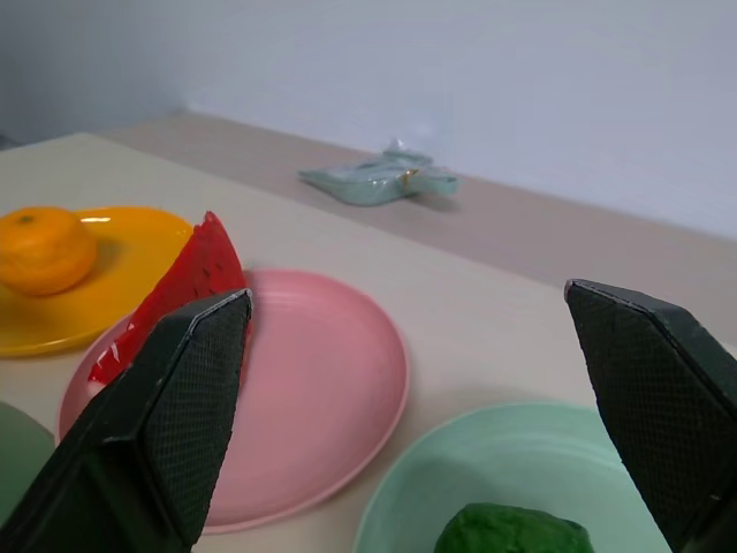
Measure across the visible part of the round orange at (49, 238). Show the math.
True size ≈ 7.2 cm
Endpoints: (49, 206), (49, 295)
Size in the image = 295 - 206 = 89 px
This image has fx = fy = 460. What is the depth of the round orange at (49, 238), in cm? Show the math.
Depth = focal length * true size / size in the image = 460 * 7.2 / 89 = 37.2 cm
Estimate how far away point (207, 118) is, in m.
0.82
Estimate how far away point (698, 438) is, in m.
0.06
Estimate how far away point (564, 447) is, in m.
0.24
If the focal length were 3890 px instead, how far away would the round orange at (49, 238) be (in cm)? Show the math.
Depth = focal length * true size / size in the image = 3890 * 7.2 / 89 = 314.7 cm
